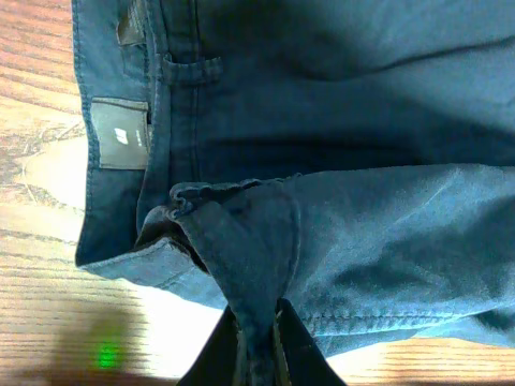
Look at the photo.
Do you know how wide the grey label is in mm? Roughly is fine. 29
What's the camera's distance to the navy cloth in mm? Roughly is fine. 191
